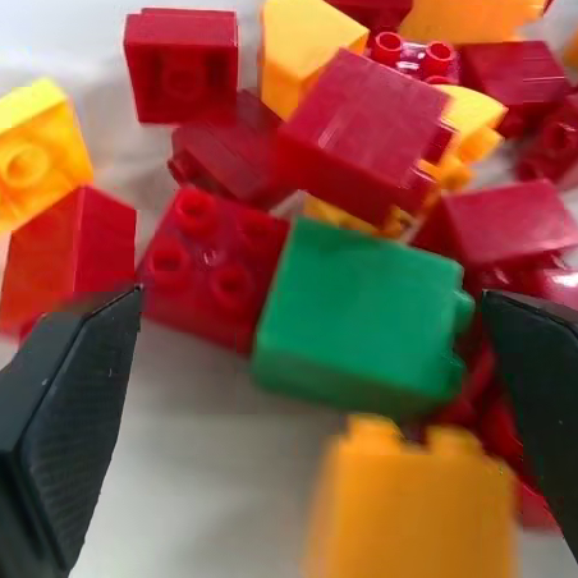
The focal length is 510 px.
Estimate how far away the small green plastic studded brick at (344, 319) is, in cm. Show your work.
Real size ≈ 4.0 cm
Edges: (267, 299), (451, 347)
Size in pixels = √((451 − 267)² + (347 − 299)²) = 190 px
Distance = focal length × real size / size in pixels = 510 × 4.0 / 190 = 10.7 cm
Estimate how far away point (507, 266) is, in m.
0.119
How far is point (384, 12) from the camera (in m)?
0.161
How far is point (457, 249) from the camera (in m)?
0.120
